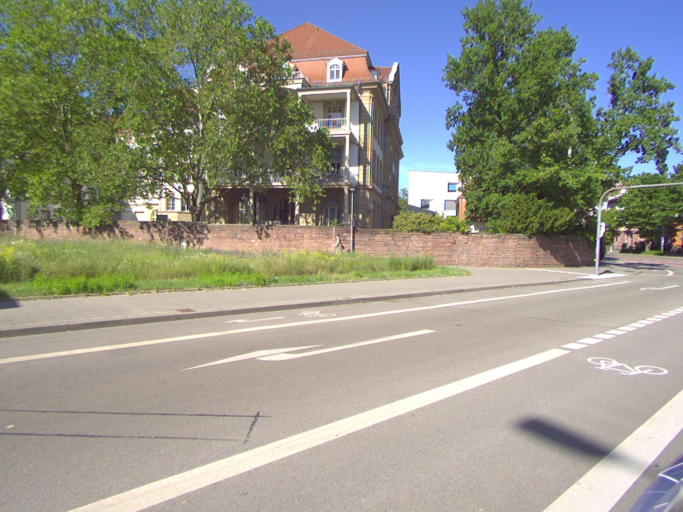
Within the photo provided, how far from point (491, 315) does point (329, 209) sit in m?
33.7

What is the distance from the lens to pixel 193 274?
14.2 metres

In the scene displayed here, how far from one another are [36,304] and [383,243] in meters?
23.2

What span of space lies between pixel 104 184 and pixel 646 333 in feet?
113

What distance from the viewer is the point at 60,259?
38.4 ft

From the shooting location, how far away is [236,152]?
92.7ft

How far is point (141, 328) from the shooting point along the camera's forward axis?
7.95 meters

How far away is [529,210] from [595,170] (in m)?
4.55

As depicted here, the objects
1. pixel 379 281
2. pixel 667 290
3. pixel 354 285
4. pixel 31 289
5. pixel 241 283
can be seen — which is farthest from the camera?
pixel 667 290

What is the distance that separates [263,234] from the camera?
30818 millimetres

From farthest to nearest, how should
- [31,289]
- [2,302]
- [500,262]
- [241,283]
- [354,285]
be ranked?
[500,262], [354,285], [241,283], [31,289], [2,302]

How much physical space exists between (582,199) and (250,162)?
74.4ft

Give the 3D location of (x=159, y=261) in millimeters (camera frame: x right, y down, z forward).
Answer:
(-5949, 179, 14493)

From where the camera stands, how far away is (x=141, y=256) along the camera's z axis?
15.6 m

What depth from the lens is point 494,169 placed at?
35979mm

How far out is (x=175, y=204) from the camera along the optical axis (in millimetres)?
66682

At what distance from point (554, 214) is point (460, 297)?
842 inches

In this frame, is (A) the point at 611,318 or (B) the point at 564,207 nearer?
(A) the point at 611,318

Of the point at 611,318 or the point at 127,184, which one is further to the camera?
the point at 127,184

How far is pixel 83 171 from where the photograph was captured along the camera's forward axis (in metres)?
28.8

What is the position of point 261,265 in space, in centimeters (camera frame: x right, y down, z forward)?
(-301, 34, 1688)

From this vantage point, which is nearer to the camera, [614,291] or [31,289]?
[31,289]

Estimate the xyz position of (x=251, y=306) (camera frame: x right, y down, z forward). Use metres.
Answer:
(-2.08, 1.11, 10.46)
